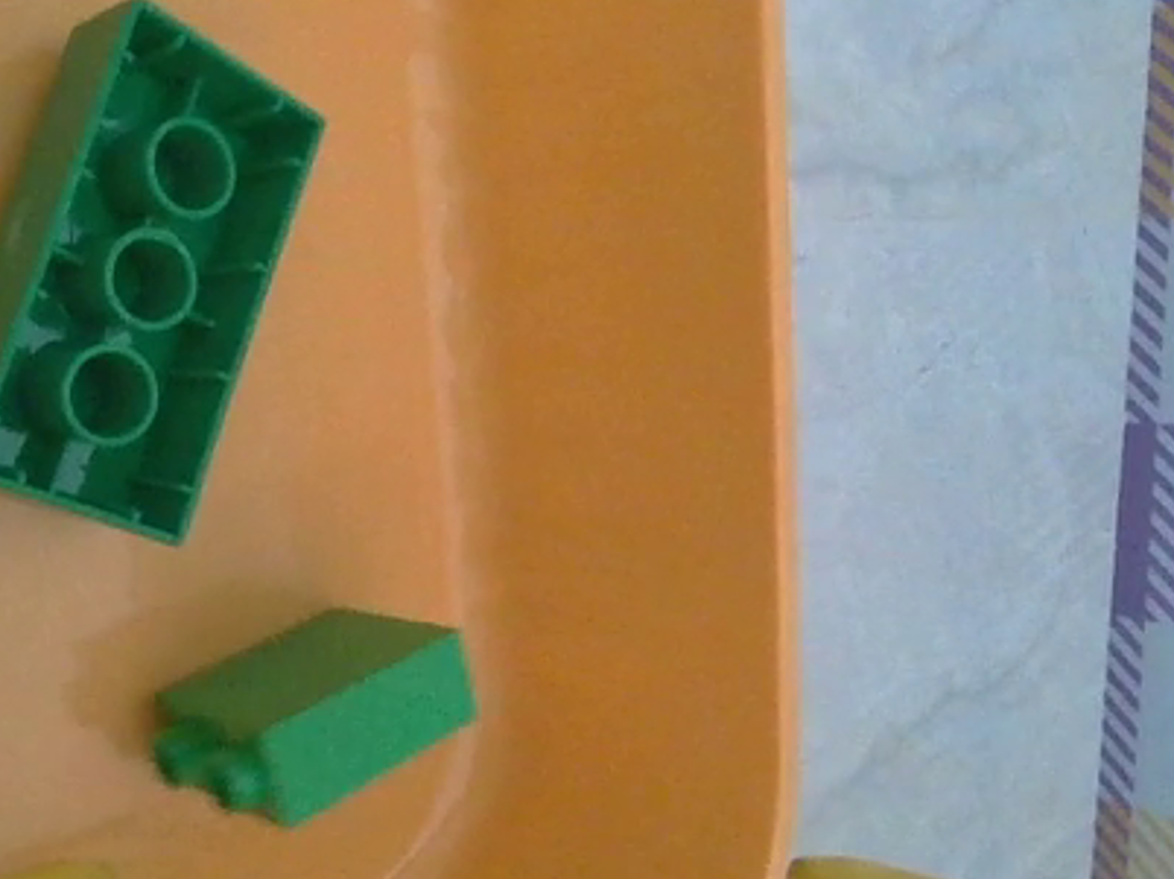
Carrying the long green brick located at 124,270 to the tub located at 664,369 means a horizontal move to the right in the frame.
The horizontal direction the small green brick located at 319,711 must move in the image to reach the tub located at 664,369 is right.
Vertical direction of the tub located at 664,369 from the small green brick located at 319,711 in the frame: up
